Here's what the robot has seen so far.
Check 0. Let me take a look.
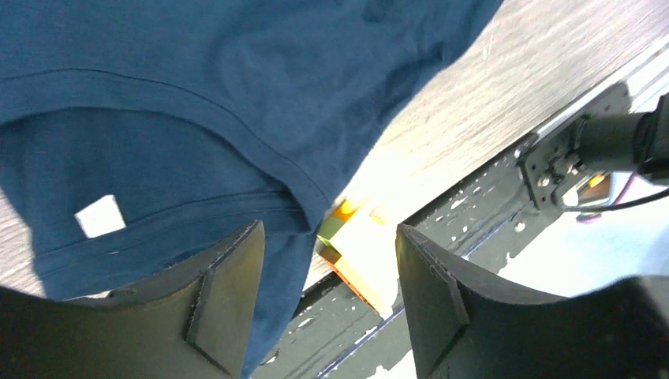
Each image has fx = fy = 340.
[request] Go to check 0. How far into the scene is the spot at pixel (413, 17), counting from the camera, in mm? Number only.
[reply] 242
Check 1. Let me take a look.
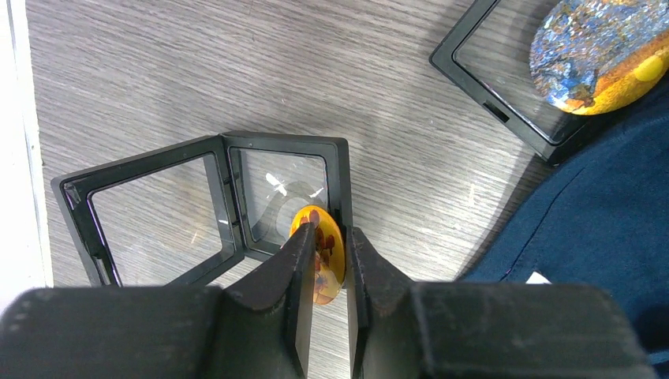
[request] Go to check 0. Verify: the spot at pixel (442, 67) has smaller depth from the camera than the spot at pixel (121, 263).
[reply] No.
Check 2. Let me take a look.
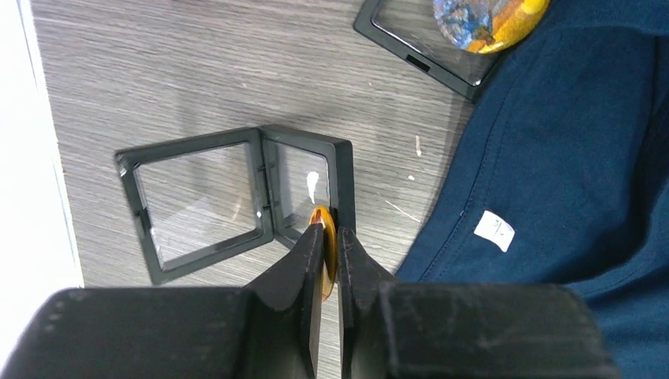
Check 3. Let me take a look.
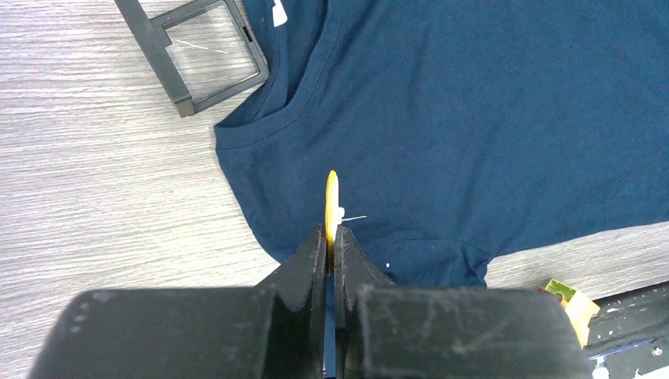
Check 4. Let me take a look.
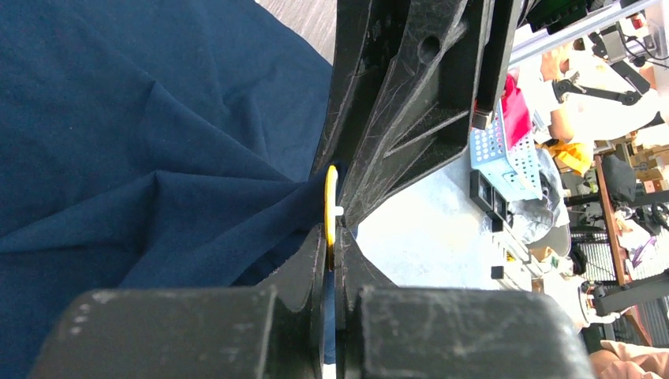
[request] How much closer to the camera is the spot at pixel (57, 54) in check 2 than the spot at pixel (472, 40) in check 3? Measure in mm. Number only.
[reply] 88
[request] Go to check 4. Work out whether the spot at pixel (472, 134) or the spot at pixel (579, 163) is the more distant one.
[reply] spot at pixel (579, 163)
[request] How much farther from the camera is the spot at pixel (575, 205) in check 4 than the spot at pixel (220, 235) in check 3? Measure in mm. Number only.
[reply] 2648
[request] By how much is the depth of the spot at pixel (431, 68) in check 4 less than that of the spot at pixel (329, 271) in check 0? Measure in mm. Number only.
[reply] 155
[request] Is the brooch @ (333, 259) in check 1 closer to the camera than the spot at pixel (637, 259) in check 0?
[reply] Yes.
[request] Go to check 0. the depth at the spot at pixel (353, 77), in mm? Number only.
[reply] 228
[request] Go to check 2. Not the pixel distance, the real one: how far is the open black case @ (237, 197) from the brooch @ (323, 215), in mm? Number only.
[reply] 88
